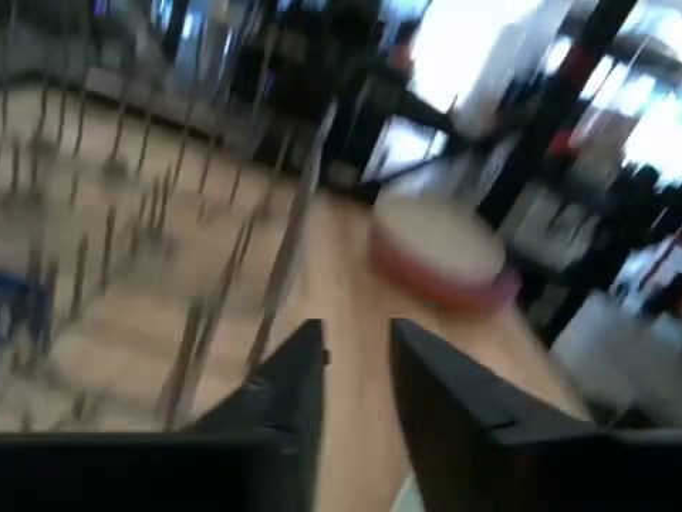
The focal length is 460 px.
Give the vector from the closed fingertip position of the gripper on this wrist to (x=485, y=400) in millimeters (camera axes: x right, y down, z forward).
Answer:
(18, 1, -42)

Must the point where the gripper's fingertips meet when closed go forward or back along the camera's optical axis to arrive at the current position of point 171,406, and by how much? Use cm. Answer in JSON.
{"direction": "forward", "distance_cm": 15.0}

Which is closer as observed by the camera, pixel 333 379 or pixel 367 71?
pixel 333 379

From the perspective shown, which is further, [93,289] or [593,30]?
[593,30]

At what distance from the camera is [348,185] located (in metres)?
0.718

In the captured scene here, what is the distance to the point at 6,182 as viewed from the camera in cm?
37.5

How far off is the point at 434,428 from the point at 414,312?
1.341ft

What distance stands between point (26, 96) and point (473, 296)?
59.0cm

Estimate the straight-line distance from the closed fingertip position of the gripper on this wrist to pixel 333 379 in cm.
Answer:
24.3

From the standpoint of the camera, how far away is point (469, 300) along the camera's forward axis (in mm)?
536

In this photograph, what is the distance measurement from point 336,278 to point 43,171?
0.980 ft

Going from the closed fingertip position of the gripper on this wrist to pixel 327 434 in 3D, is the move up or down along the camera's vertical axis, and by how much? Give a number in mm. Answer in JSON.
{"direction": "down", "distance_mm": 94}

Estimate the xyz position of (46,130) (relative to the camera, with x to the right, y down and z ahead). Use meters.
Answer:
(-0.325, -0.139, 0.486)

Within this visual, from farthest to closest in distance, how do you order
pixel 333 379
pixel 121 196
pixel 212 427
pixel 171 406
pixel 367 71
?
pixel 367 71, pixel 121 196, pixel 333 379, pixel 171 406, pixel 212 427

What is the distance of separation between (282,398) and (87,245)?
0.344 meters

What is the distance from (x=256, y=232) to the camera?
487 mm

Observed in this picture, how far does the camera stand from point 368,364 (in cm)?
37.6

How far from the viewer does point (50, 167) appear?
1.391 feet

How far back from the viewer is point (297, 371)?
0.076m

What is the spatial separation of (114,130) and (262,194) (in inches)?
7.94

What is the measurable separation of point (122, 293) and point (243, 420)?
11.75 inches

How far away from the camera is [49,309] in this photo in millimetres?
281

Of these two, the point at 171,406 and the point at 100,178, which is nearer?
the point at 171,406

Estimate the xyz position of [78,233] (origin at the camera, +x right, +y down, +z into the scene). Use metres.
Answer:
(-0.212, -0.018, 0.358)

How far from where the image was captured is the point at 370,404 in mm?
335

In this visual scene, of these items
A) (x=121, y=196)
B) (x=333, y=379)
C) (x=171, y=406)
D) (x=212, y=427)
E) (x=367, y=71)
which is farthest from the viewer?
(x=367, y=71)

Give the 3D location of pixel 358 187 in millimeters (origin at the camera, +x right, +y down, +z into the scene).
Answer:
(26, -107, 720)
